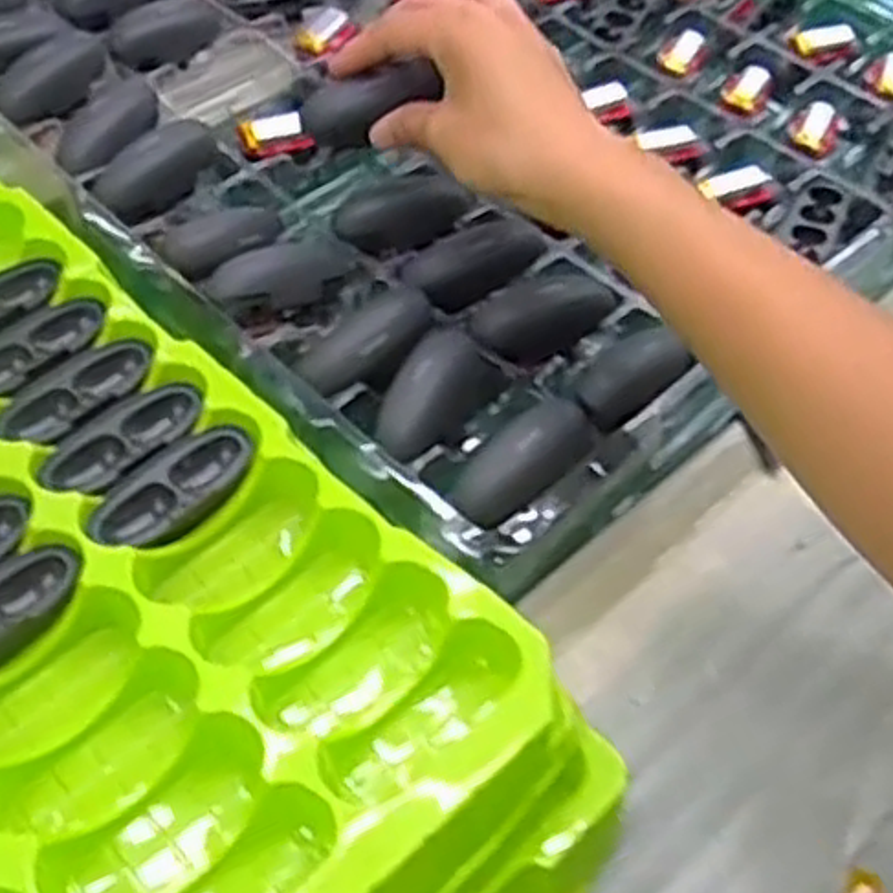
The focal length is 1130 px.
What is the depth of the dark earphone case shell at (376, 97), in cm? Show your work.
Edge pixels: (301, 123), (444, 86)
True size ≈ 6.3 cm
Size in the image = √((444 − 301)² + (123 − 86)²) = 148 px
Depth = focal length × true size ÷ size in the image = 1130 × 6.3 ÷ 148 = 48.1 cm
